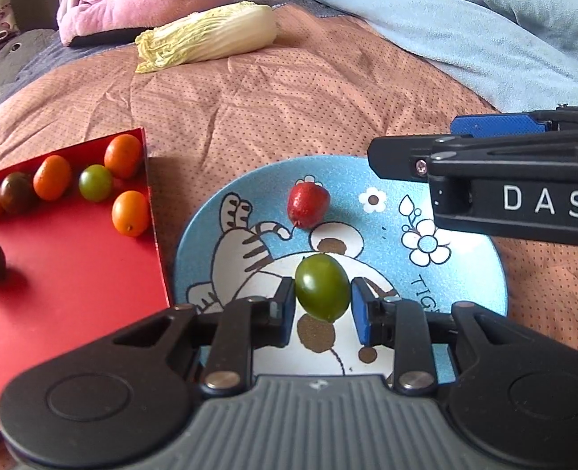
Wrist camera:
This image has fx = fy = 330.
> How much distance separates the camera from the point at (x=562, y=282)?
Roughly 19.4 cm
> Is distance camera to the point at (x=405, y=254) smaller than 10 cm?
No
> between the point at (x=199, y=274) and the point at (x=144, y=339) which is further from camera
The point at (x=199, y=274)
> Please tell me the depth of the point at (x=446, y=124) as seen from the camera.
Roughly 32.9 cm
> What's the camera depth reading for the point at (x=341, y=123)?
Roughly 31.3 cm
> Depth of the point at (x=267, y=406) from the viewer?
Roughly 5.6 cm
